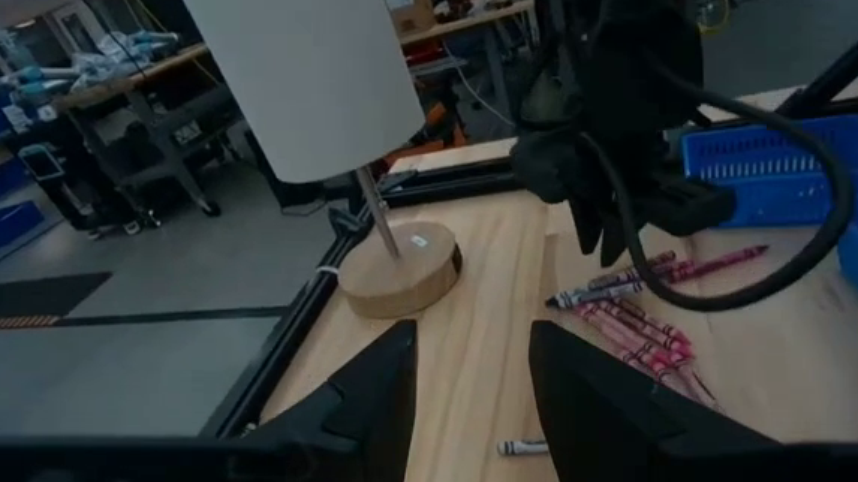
Q1. What's the left/right, up/down, in/out move that gets the jaws onto the silvery-grey crayon seen at [526, 445]? Give it in millimetres. Number only. Positive means right and up and forward.
A1. (54, -184, 180)

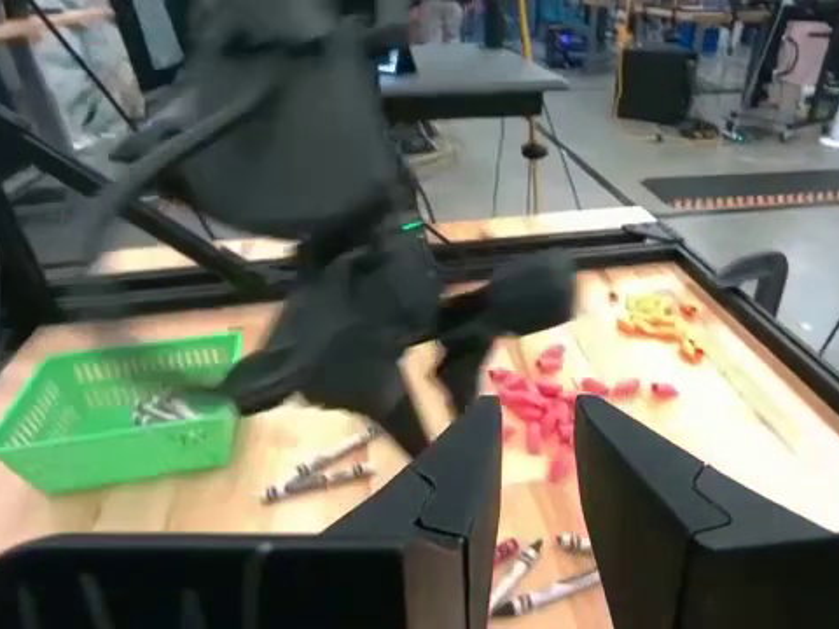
Q2. What's the left/right, up/down, in/out move that gets the jaws onto the grey crayon seen at [305, 483]? Give it in millimetres. Number only. Count right and up and forward as positive.
A2. (-142, -196, 240)

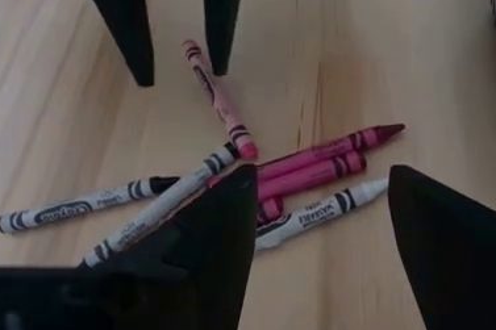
Q3. What's the left/right, up/down, in/out move that gets the jaws onto the silvery-grey crayon seen at [17, 221]? Give it in millimetres. Number only. Count right and up and forward as positive.
A3. (-139, -62, 74)

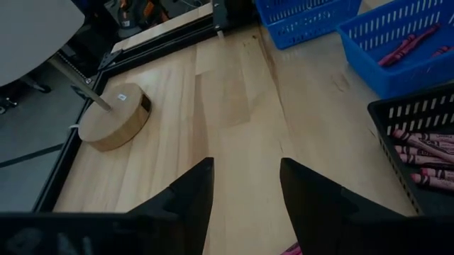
Q4. What's the left/right, up/down, in/out move that gets the jaws onto the crayon seen at [426, 180]? Give it in millimetres. Number only. Use signs: + is right and up and forward.
A4. (164, -55, 77)

